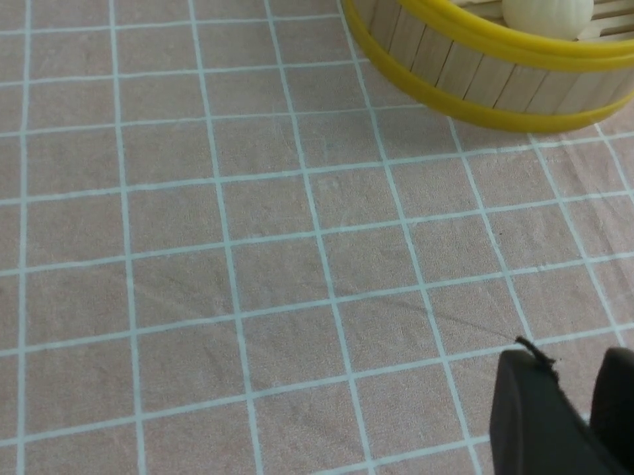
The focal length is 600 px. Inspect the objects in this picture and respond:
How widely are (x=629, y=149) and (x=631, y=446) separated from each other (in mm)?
325

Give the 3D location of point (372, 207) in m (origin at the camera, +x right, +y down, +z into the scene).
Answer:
(0.030, -0.017, 0.328)

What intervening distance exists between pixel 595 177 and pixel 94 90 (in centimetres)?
29.9

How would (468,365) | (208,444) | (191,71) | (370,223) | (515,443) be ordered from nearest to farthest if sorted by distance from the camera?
(515,443) < (208,444) < (468,365) < (370,223) < (191,71)

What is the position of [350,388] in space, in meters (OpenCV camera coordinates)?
(0.016, 0.071, 0.278)

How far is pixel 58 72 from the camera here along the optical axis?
1.138 feet

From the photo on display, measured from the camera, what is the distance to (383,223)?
12.76 inches

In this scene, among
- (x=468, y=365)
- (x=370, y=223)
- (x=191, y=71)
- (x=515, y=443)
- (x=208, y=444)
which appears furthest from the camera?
(x=191, y=71)

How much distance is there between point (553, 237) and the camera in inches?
13.15

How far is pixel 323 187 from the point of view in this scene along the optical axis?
0.331 m

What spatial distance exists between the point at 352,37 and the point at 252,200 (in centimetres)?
14.2

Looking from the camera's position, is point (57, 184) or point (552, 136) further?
point (552, 136)

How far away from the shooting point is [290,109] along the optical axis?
1.161 ft

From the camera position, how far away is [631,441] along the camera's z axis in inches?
3.83

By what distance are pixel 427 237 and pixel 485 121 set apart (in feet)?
0.295

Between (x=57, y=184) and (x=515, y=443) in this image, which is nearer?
(x=515, y=443)

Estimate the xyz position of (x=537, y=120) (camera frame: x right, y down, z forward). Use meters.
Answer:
(0.133, -0.071, 0.358)

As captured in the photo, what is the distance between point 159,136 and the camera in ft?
1.094

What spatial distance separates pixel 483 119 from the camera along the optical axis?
359 millimetres

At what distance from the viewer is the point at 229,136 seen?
0.339m

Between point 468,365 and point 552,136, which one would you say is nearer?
point 468,365

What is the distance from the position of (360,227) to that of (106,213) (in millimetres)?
131

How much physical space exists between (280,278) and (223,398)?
6.5cm
